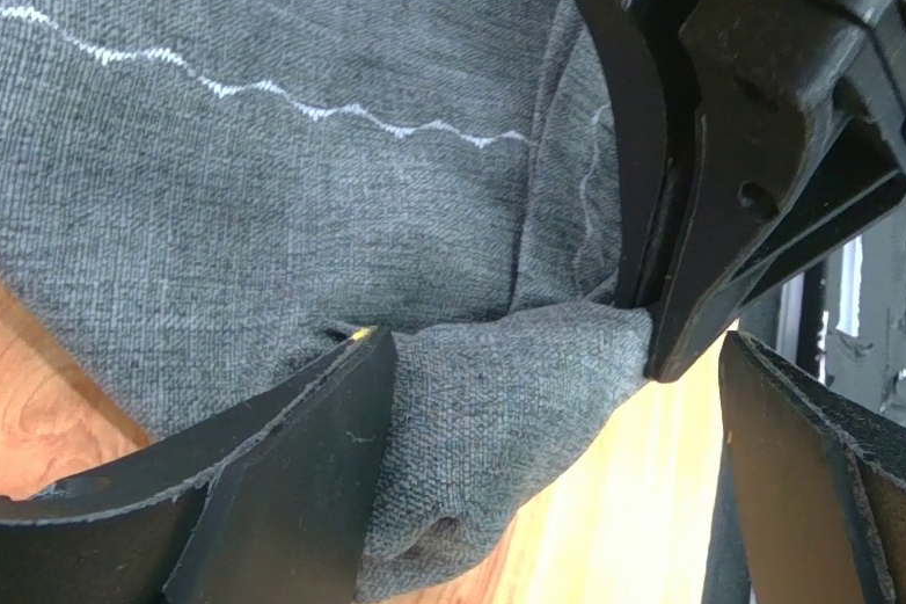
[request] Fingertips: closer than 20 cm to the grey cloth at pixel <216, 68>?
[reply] yes
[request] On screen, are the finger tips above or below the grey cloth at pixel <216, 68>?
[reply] below
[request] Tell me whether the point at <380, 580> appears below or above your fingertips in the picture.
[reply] below
